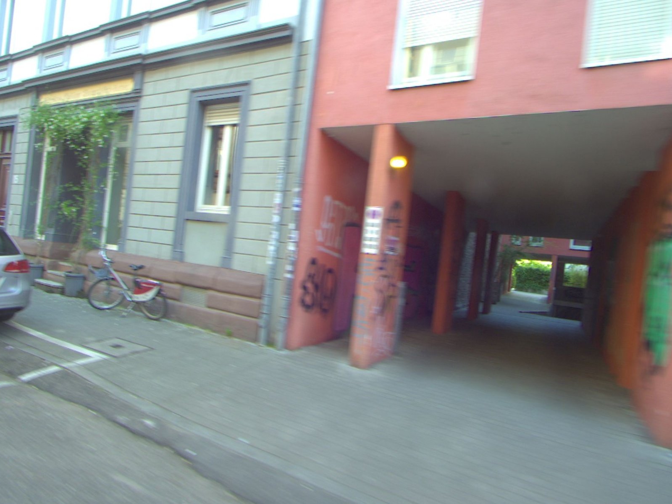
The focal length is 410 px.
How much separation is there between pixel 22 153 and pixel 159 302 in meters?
6.26

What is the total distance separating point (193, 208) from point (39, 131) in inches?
182

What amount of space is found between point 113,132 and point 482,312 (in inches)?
522

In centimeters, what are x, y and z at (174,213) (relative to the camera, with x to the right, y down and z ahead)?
(-291, -67, 730)

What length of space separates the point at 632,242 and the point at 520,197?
2315mm

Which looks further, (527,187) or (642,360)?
(527,187)

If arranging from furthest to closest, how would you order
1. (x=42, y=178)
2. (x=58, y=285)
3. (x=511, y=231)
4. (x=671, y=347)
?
1. (x=511, y=231)
2. (x=42, y=178)
3. (x=58, y=285)
4. (x=671, y=347)

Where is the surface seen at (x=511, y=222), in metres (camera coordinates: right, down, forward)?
(5.29, -0.84, 12.92)

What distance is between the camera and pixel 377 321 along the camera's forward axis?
5.56m

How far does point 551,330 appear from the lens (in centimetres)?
1284

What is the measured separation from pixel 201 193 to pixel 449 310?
19.3 ft

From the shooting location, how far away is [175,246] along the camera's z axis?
282 inches

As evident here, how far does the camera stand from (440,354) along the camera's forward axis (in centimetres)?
699

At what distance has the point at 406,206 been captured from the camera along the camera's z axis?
620cm

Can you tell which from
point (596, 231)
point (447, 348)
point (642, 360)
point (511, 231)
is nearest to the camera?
point (642, 360)

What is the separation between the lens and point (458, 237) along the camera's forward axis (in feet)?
31.7

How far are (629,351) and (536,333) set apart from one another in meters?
5.60

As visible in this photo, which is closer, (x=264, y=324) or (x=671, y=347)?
(x=671, y=347)

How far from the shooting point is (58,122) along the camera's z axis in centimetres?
848

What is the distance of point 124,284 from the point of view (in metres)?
7.26

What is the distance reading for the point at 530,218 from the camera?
11.7m

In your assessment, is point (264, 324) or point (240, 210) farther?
point (240, 210)

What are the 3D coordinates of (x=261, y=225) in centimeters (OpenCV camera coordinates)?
(-115, -38, 633)
